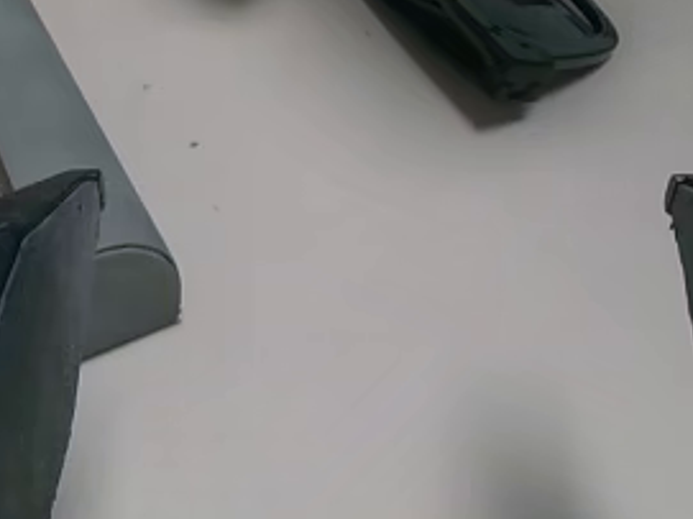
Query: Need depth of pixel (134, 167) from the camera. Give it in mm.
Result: 216 millimeters
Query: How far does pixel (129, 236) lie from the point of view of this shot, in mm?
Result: 174 millimeters
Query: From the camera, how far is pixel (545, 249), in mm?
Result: 197 millimeters
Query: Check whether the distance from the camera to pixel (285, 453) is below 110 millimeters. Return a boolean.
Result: false
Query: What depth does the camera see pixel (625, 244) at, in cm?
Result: 19.8 centimeters
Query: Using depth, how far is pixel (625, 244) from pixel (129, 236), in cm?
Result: 9.5 centimeters
